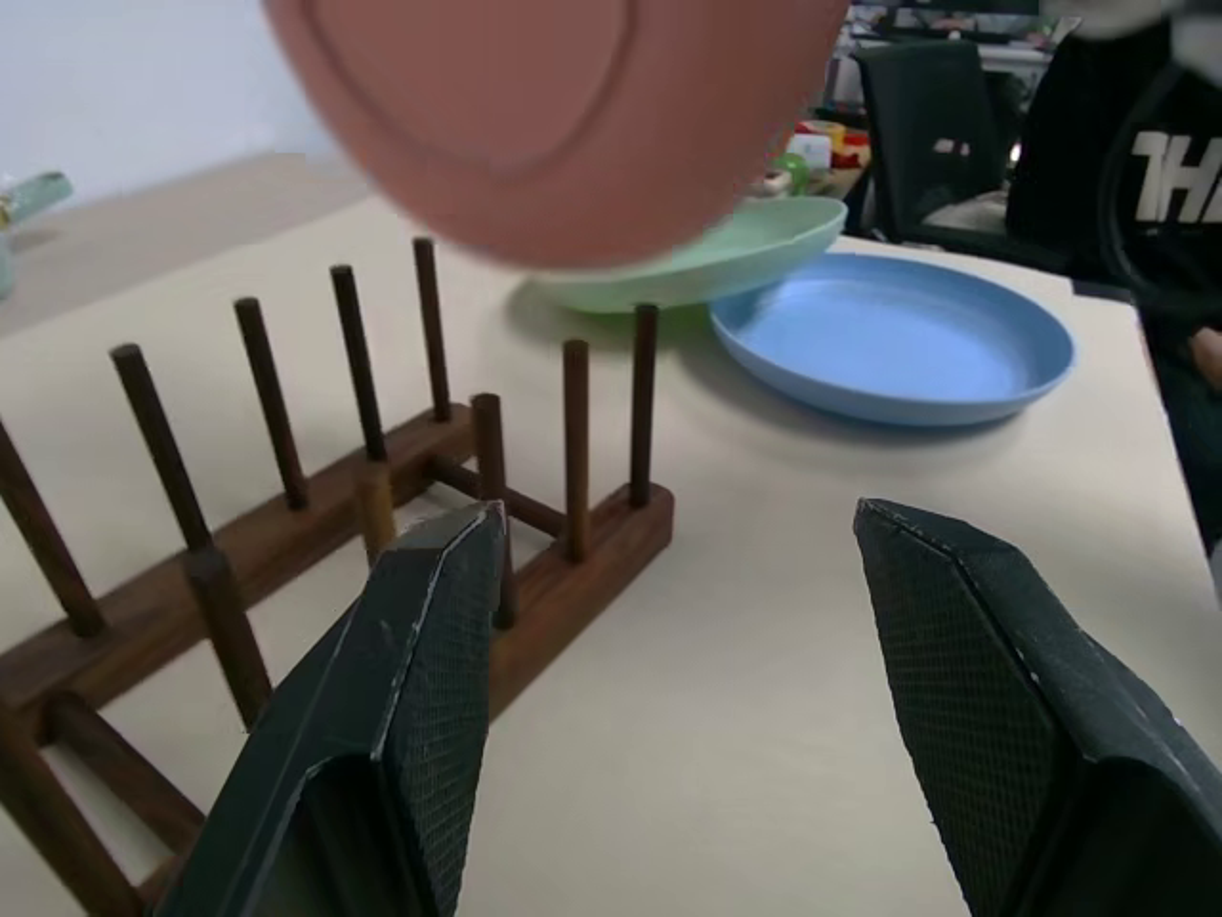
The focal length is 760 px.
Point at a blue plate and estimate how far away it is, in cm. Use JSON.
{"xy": [863, 335], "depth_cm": 44.1}
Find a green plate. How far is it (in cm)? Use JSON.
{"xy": [728, 268], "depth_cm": 39.5}
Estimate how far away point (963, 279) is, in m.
0.474
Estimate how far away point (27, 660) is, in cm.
21.8
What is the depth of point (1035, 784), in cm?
6.3
